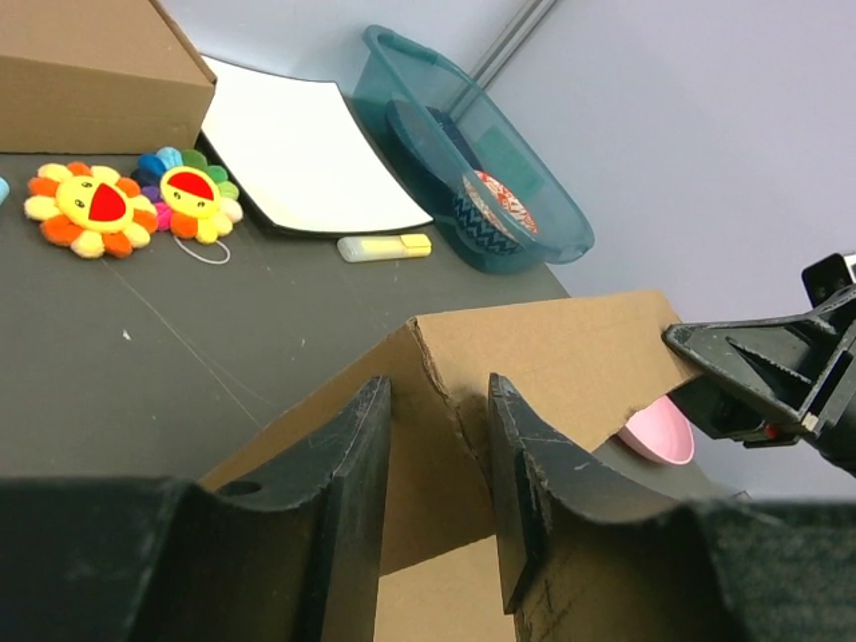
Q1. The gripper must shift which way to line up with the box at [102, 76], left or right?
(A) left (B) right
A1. (A) left

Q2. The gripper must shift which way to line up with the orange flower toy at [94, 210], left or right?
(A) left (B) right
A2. (A) left

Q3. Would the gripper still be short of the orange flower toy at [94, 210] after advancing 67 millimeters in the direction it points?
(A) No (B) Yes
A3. (B) Yes

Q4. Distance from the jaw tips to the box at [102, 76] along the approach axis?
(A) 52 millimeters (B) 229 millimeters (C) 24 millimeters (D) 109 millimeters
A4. (B) 229 millimeters

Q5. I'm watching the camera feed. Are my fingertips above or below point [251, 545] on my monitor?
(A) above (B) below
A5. (A) above

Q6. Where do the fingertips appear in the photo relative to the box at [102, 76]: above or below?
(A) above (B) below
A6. (B) below

